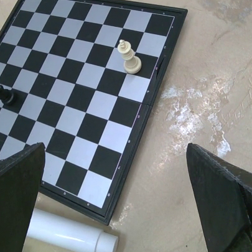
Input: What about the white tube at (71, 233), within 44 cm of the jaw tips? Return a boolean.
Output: true
